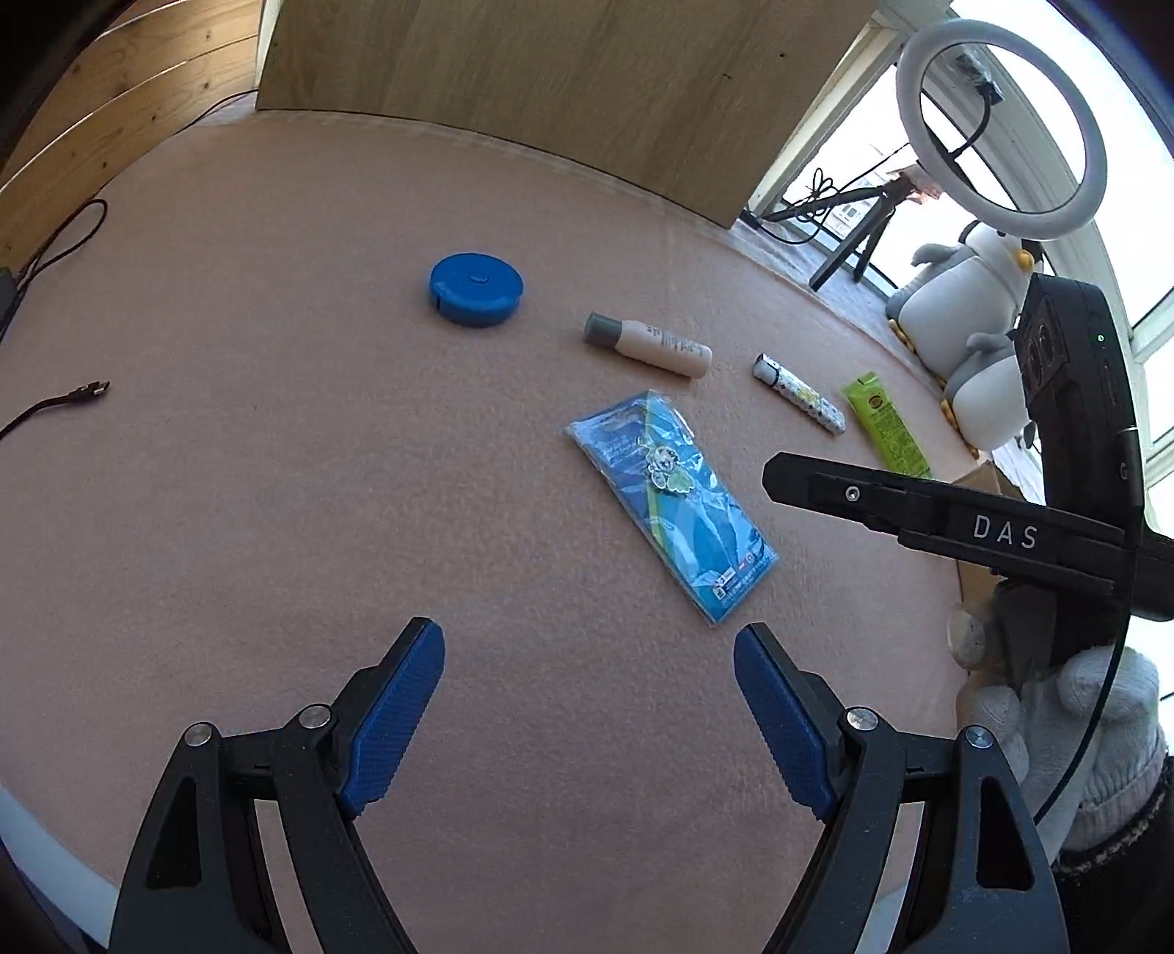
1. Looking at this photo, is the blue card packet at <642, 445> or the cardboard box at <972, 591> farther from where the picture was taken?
the cardboard box
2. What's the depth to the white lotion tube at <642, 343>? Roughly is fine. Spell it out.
twenty-three centimetres
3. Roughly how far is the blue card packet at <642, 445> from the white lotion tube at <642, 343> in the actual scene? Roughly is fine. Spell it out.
six centimetres
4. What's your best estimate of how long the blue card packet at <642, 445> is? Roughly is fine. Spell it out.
eleven centimetres
